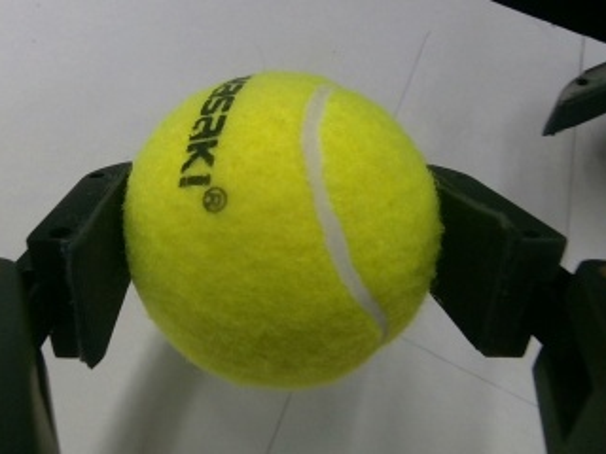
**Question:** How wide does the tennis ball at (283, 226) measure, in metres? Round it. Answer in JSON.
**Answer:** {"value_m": 0.07}

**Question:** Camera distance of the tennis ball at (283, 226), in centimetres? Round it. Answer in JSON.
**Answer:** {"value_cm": 7}

